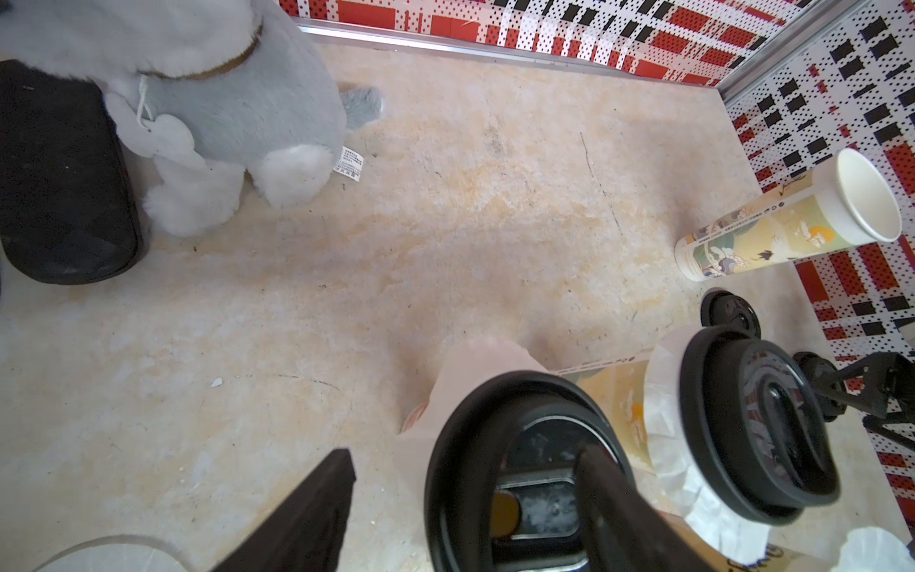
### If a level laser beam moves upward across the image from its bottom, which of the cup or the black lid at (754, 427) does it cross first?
The black lid.

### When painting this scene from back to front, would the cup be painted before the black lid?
Yes.

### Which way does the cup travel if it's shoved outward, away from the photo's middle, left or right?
Right.

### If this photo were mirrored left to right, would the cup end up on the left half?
Yes.

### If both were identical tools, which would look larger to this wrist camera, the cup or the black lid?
The black lid.

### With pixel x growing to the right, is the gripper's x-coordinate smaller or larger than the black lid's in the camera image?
Smaller.

